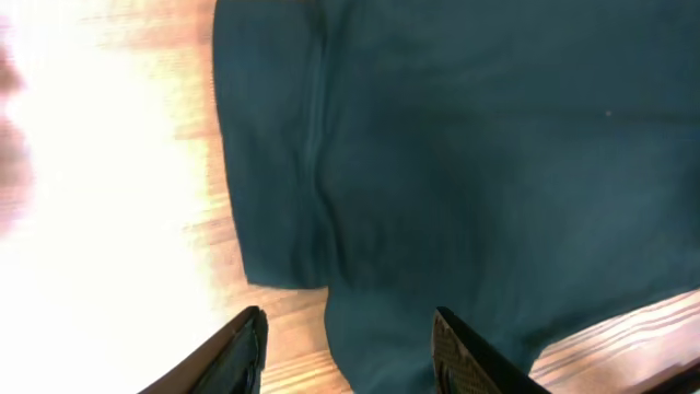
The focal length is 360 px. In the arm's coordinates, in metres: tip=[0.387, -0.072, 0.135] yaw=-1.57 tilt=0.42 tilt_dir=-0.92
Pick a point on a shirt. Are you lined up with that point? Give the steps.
Shirt: pixel (459, 164)
Going straight down, the gripper lands at: (272, 204)
Gap right in the picture ≈ 0.146 m
Gap up in the picture ≈ 0.022 m
Picture right, in the arm's axes = (cos(yaw), sin(yaw)) = (cos(-1.57), sin(-1.57)) = (0.001, -1.000)
Picture up, in the arm's axes = (-sin(yaw), cos(yaw)) = (1.000, 0.001)
Move = gap right * picture right + gap up * picture up = 0.146 * (0.001, -1.000) + 0.022 * (1.000, 0.001) = (0.022, -0.146) m
New position = tip + move = (0.387, -0.072) + (0.022, -0.146) = (0.409, -0.218) m
Distance to move = sqrt(0.022^2 + (-0.146)^2) = 0.148 m
Lined up (within 0.02 m)? 0.148 >= 0.02, so no
